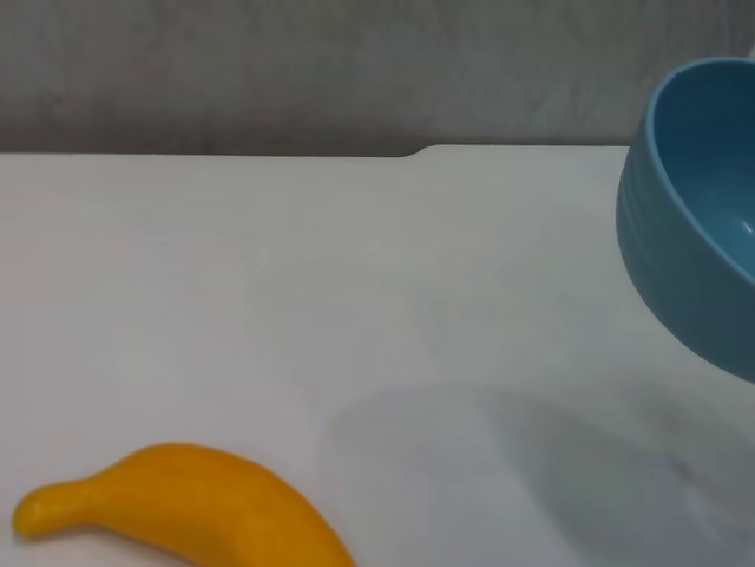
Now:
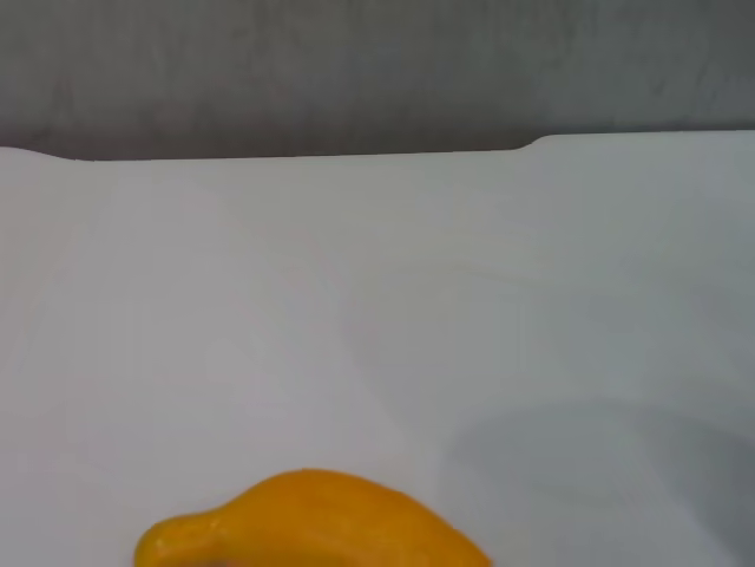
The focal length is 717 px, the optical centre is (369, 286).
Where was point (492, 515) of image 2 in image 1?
[339, 483]
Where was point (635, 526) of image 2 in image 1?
[459, 491]
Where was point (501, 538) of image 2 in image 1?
[344, 502]
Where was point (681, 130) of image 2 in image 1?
[556, 144]
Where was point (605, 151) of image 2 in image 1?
[484, 162]
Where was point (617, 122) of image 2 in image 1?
[498, 134]
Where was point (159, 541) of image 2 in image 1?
[36, 505]
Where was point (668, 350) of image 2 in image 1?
[511, 343]
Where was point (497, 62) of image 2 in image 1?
[386, 75]
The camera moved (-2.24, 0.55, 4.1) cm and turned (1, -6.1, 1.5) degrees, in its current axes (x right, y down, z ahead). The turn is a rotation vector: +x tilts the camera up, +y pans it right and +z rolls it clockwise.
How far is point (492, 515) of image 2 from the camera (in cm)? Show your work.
Same point in image 1: (339, 483)
Lens distortion: small
With the camera's turn undone = (339, 483) rotated by (-1, 6.1, -1.5) degrees = (421, 497)
Parallax in x = 421 - 492 = -71 px
Pixels from centre = 421 - 369 = 52 px
Depth = (focal length · move right - pixels from centre · move ahead) / parallax = (717 · (-2.24) - 52 · 4.1) / (-71) = (-1606.08 - 213.2) / (-71) = -1819.28 / (-71) = 25.6 cm
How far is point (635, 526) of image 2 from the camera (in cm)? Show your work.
Same point in image 1: (459, 491)
Lens distortion: small
With the camera's turn undone = (459, 491) rotated by (-1, 6.1, -1.5) degrees = (544, 505)
Parallax in x = 544 - 635 = -91 px
Pixels from centre = 544 - 369 = 175 px
Depth = (focal length · move right - pixels from centre · move ahead) / parallax = (717 · (-2.24) - 175 · 4.1) / (-91) = (-1606.08 - 717.5) / (-91) = -2323.58 / (-91) = 25.5 cm
